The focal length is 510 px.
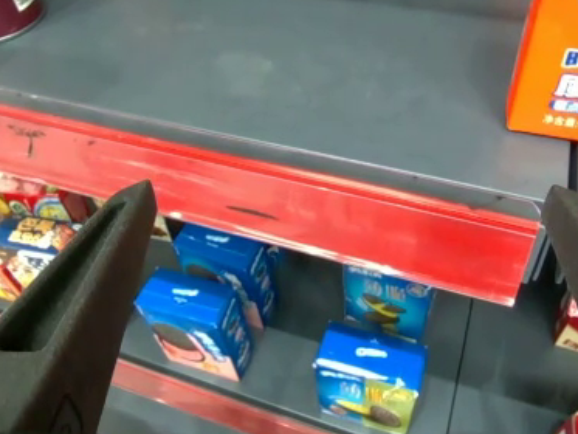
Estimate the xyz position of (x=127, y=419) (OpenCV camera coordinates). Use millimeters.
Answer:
(-206, 260, 663)

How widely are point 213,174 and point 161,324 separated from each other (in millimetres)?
318

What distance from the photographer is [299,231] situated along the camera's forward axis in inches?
9.94

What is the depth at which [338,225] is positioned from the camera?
9.47 inches

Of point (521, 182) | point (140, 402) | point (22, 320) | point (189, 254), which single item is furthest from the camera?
point (140, 402)

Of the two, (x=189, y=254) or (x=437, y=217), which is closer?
(x=437, y=217)

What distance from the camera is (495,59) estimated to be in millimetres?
269

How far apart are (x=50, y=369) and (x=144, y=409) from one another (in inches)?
25.71

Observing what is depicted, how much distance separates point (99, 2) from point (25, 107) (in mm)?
109

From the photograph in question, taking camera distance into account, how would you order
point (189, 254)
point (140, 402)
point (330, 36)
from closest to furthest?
point (330, 36) < point (189, 254) < point (140, 402)

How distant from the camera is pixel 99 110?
10.76 inches

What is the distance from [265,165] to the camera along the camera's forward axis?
24.1cm

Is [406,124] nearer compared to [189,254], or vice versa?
[406,124]

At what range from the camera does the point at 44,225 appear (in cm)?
59.9

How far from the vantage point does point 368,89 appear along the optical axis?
26.4 centimetres

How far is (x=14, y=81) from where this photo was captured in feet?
0.98

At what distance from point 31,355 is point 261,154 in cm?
17.9

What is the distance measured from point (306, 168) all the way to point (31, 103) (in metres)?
0.16

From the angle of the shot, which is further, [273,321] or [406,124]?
[273,321]

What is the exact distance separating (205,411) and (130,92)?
46.0cm

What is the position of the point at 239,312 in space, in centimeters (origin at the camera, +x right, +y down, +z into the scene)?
(-5.1, 10.0, 53.6)

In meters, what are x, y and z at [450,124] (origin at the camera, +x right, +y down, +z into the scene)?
(0.078, -0.044, 0.240)

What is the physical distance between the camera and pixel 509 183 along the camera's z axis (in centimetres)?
21.2
